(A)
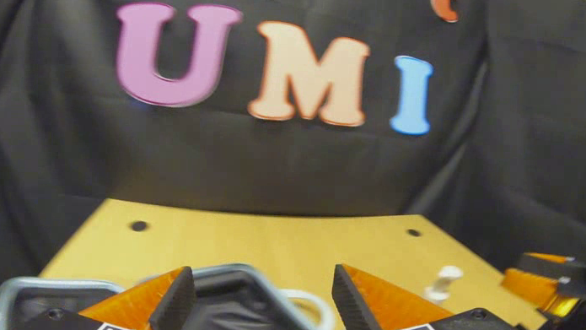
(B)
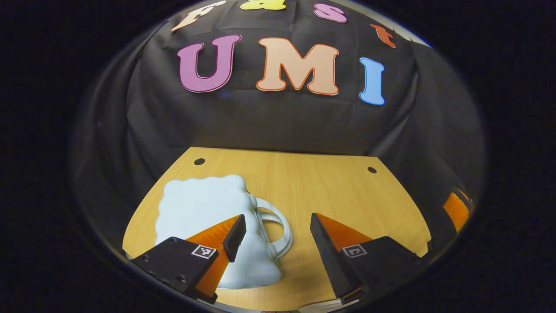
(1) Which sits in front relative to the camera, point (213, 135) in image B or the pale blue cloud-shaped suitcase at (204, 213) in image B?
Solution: Of point (213, 135) in image B and the pale blue cloud-shaped suitcase at (204, 213) in image B, the lower depth value goes to the pale blue cloud-shaped suitcase at (204, 213) in image B.
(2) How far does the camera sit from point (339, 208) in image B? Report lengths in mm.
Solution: The camera is separated from point (339, 208) in image B by 394 mm.
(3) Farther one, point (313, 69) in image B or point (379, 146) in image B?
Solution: Of point (313, 69) in image B and point (379, 146) in image B, the more remote from the camera is point (379, 146) in image B.
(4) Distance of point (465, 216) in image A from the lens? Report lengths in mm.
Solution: The z-distance from the camera to point (465, 216) in image A is 867 mm.
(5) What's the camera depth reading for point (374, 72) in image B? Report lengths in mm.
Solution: The distance between the lens and point (374, 72) in image B is 407 mm.
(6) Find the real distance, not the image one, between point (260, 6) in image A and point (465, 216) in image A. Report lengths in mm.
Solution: Straight-line distance, point (260, 6) in image A to point (465, 216) in image A: 1049 mm.
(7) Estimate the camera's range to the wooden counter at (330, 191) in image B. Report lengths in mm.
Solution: The camera is separated from the wooden counter at (330, 191) in image B by 462 mm.
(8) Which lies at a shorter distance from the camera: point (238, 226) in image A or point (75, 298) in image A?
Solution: Of point (238, 226) in image A and point (75, 298) in image A, the lower depth value goes to point (75, 298) in image A.
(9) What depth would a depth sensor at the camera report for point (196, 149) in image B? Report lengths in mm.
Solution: Point (196, 149) in image B has a depth from the camera of 659 mm.
